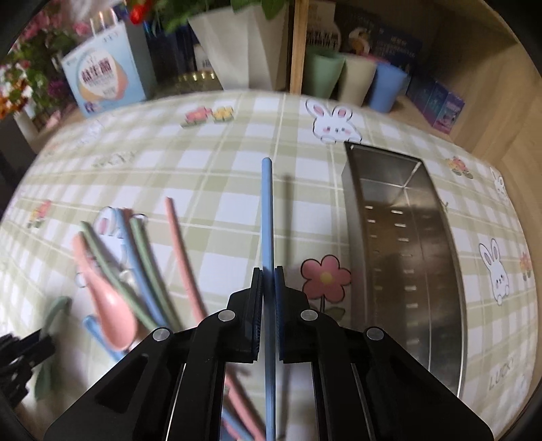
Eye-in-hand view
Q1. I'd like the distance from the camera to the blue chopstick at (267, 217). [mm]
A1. 133

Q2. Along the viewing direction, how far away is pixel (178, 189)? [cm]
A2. 19.6

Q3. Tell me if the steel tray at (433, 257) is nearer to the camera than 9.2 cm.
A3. no

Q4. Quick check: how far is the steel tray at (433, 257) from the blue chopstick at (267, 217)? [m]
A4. 0.156

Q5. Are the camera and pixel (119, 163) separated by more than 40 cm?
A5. no

